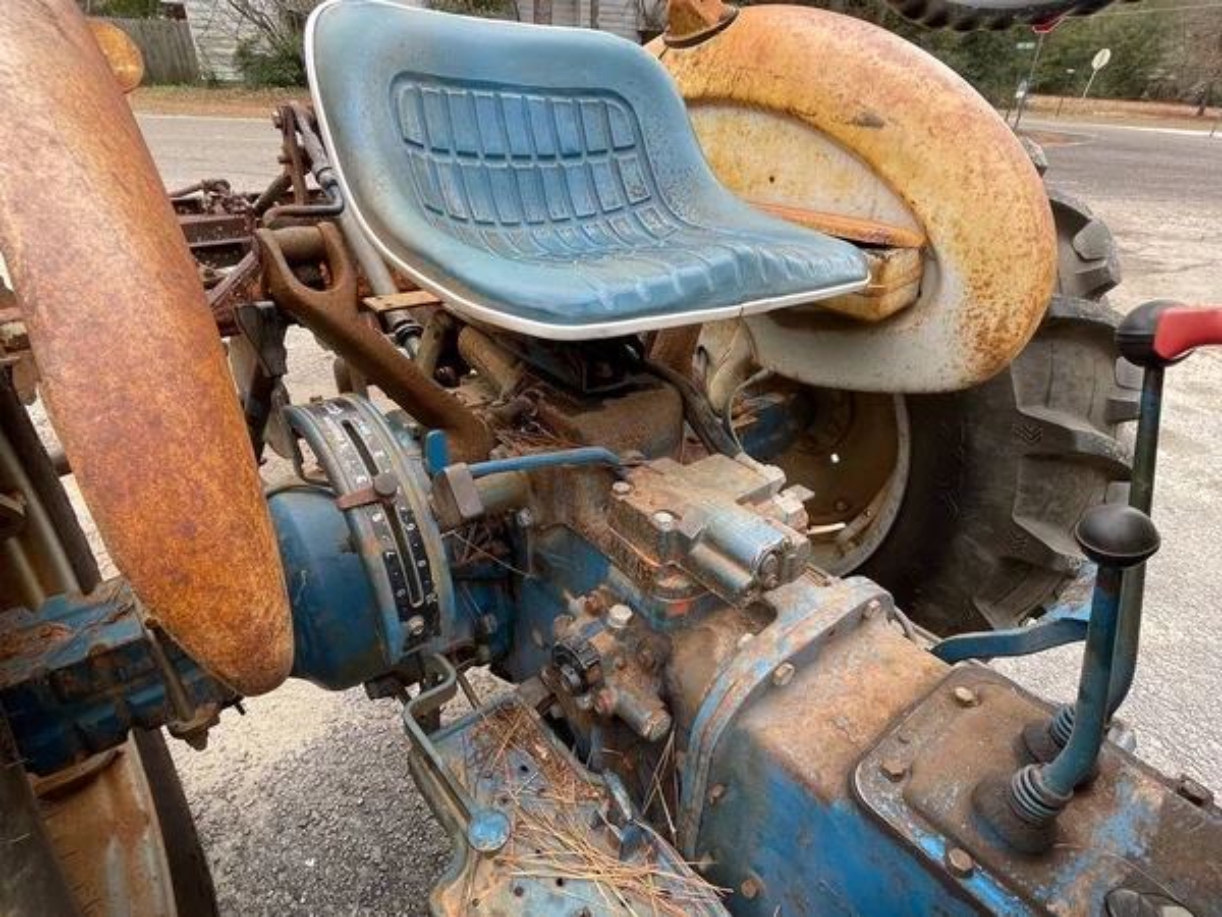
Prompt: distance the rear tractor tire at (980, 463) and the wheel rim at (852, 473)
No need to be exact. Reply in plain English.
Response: Just about 0.27 m.

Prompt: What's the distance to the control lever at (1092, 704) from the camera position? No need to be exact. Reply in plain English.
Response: The control lever at (1092, 704) sits about 0.66 m away.

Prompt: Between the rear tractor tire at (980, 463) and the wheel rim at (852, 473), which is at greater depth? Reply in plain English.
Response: That would be the wheel rim.

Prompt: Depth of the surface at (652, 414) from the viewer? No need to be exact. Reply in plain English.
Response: Roughly 1.08 m from the viewpoint.

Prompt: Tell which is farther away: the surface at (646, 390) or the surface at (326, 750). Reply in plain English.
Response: The farther one is the surface at (326, 750).

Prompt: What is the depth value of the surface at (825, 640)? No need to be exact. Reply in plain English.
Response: The camera is 0.89 m from the surface at (825, 640).

